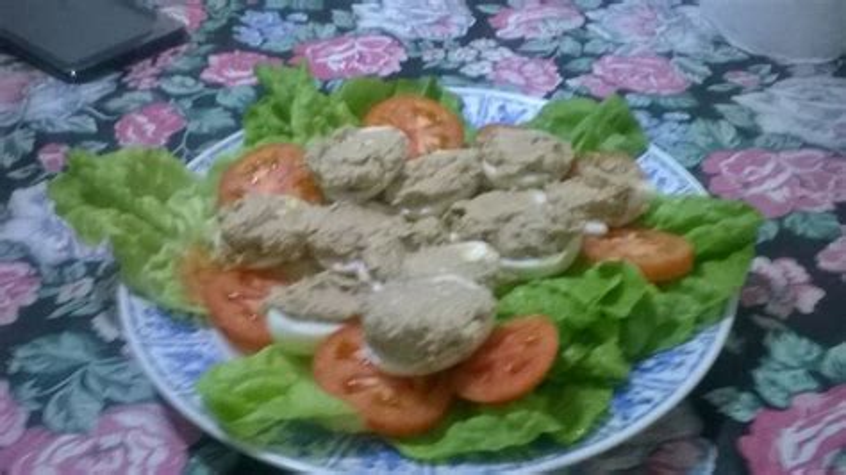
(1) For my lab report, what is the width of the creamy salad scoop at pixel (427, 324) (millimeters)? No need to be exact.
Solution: Roughly 38 mm
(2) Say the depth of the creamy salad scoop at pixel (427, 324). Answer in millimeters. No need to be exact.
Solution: Roughly 800 mm
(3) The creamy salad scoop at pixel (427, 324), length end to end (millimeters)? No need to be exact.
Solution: Roughly 54 mm
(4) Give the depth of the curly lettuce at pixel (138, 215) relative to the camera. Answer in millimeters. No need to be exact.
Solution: Roughly 927 mm
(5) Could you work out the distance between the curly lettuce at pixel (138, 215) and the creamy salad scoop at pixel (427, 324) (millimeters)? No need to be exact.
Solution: Roughly 189 mm
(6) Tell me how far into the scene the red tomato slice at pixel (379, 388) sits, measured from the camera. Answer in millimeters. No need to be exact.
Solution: Roughly 816 mm
